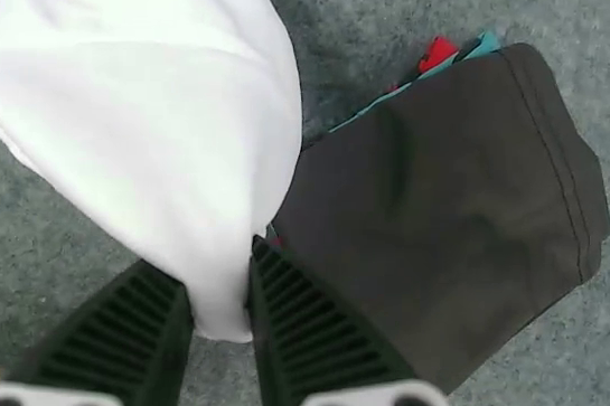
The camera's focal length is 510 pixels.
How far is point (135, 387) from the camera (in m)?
0.082
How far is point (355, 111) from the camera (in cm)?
31.1
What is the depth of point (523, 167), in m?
0.282
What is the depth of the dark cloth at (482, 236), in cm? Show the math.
Physical size ≈ 14.9 cm
Edge pixels: (376, 107), (543, 310)
Size in pixels = √((543 − 376)² + (310 − 107)²) = 263 px
Distance from the camera = focal length × physical size / size in pixels = 510 × 14.9 / 263 = 28.9 cm
